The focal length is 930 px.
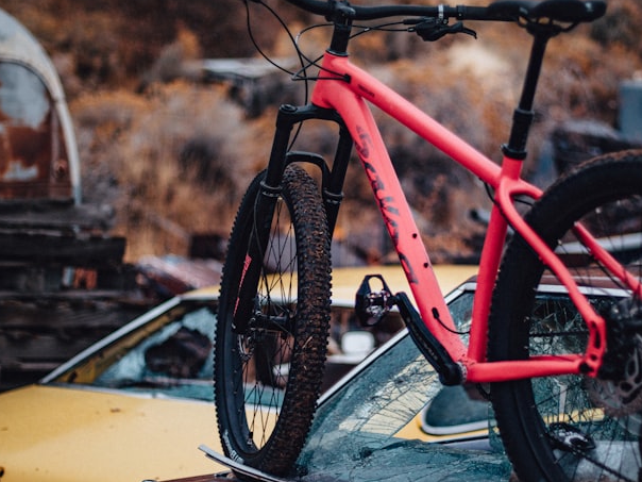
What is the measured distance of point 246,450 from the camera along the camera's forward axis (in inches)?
110

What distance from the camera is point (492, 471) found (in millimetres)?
2279

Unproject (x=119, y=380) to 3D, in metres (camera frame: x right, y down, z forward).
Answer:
(-0.98, 0.68, 4.58)

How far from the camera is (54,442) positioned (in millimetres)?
3739

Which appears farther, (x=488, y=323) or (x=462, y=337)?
(x=462, y=337)

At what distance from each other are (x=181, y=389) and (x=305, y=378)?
2.14 metres

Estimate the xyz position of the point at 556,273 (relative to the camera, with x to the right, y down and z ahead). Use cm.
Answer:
(49, 7, 192)

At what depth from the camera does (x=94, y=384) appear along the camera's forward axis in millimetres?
4587

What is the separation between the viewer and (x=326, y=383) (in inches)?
184

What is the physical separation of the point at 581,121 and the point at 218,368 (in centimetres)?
1286

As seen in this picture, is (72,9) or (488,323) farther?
(72,9)

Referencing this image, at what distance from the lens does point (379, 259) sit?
349 inches

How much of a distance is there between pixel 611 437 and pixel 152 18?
70.5ft

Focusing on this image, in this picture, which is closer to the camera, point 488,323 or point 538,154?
point 488,323

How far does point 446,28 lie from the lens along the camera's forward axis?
106 inches

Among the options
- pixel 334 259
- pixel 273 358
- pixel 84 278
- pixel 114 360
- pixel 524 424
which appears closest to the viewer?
pixel 524 424

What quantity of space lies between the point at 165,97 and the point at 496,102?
6.25 meters

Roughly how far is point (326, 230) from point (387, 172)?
0.78 feet

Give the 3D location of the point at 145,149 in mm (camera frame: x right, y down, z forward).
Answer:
(-2878, -1501, 15462)

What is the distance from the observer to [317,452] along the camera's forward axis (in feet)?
8.48

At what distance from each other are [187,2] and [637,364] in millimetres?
22276

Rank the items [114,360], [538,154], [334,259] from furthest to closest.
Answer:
[538,154], [334,259], [114,360]

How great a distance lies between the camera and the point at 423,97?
16.7 metres
